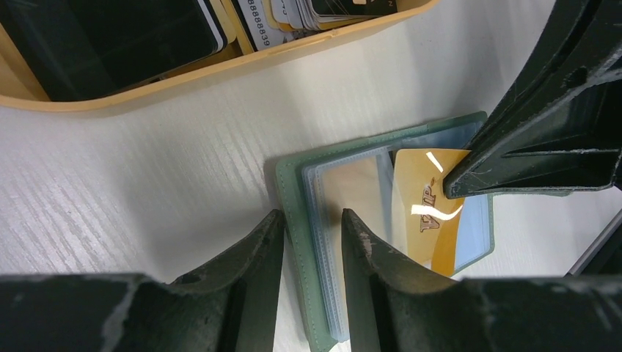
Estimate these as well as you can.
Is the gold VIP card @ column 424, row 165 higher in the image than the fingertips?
yes
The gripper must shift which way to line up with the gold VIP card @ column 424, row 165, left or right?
right
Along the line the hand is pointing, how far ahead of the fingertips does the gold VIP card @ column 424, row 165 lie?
0.035 meters
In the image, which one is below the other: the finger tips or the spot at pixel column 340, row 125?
the finger tips
